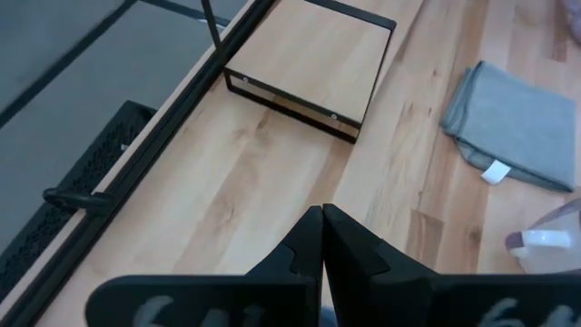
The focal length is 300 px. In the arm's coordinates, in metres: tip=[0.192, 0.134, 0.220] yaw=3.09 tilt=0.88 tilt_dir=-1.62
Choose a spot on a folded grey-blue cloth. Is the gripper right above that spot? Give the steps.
Folded grey-blue cloth: pixel (513, 123)
Spot straight below the gripper: (305, 296)
Gap right in the image ≈ 0.285 m
Gap up in the image ≈ 0.210 m
Image right, in the arm's axes = (cos(yaw), sin(yaw)) = (cos(3.09), sin(3.09)) = (-0.999, 0.052)
Image up, in the arm's axes = (-sin(yaw), cos(yaw)) = (-0.052, -0.999)
Move = gap right · image right + gap up · image up = 0.285 · (-0.999, 0.052) + 0.210 · (-0.052, -0.999) = (-0.296, -0.195) m
New position = tip + move = (0.192, 0.134) + (-0.296, -0.195) = (-0.104, -0.061) m
Distance to move = √((-0.296)² + (-0.195)²) = 0.354 m
Lined up (within 0.02 m)? 0.354 ≥ 0.02, so no
